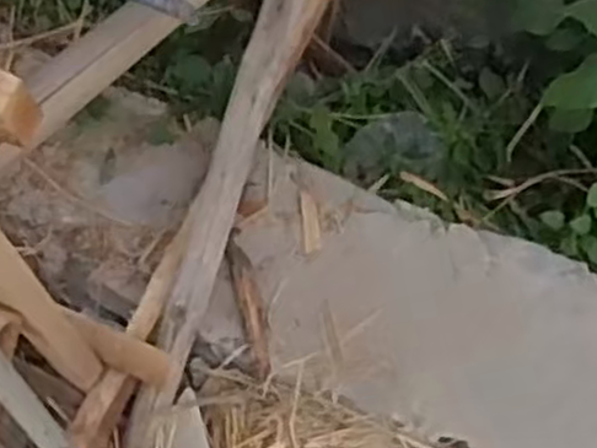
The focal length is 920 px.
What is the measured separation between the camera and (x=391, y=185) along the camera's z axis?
1937mm

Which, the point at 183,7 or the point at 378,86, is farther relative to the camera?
the point at 378,86

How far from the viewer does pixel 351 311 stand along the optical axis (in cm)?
146.1

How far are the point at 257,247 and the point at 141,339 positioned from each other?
25.1 centimetres

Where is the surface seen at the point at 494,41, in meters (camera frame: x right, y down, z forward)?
(0.436, -0.410, 2.061)

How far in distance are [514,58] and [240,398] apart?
1.078m

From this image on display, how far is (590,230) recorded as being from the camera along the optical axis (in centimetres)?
175.2

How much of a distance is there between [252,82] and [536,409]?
649mm

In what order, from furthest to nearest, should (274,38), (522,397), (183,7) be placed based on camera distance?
(522,397), (274,38), (183,7)

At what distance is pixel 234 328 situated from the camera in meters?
1.455

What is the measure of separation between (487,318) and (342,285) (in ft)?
0.745

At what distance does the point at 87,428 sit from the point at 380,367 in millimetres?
445

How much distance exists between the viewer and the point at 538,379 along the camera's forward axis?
1449mm

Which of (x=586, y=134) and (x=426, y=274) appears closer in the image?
(x=426, y=274)

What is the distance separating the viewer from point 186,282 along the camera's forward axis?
135.8 cm

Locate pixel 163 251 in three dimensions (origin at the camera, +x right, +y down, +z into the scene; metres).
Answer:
(-0.213, 0.042, 1.450)

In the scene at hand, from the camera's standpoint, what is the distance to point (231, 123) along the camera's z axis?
4.227 ft

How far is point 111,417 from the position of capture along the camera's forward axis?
1347 mm

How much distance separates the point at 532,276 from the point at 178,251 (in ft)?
1.830

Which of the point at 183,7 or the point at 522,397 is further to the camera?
the point at 522,397

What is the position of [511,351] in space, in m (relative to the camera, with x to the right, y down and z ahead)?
(0.321, 0.190, 1.462)

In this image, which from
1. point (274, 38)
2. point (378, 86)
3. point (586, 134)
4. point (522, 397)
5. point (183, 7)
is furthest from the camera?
point (378, 86)

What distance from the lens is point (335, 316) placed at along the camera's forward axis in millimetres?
1461
